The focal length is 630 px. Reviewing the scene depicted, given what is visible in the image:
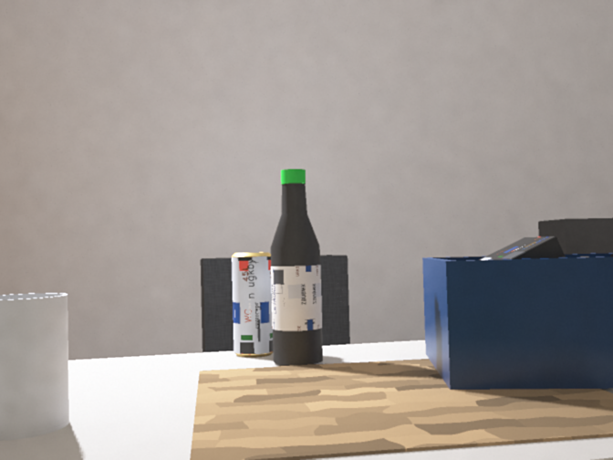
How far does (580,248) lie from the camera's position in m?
2.546

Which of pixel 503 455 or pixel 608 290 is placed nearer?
pixel 503 455

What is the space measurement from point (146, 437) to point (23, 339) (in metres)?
0.119

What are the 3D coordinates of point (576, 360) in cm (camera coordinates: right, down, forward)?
(24.8, 12.0, 58.4)

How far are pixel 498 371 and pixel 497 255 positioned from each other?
15.3cm

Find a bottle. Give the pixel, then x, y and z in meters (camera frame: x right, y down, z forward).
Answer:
(296, 278), at (-0.012, 0.057, 0.737)

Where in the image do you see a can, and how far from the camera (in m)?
(252,305), 0.806 m

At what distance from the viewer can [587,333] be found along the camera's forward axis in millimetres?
584

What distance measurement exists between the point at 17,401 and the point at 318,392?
0.259 meters

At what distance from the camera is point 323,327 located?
6.931ft

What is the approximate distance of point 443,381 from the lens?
63.0cm

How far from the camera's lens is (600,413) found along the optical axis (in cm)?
49.6

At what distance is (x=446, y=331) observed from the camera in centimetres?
60.4

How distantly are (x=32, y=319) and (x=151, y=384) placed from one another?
206 mm

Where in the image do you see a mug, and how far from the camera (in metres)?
(9, 365), 0.473 metres

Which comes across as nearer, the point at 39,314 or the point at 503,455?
the point at 503,455

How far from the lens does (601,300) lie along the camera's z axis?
58.4cm

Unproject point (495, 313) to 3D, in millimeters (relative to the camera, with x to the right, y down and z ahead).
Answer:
(176, 78, 590)

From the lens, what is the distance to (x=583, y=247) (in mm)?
2549
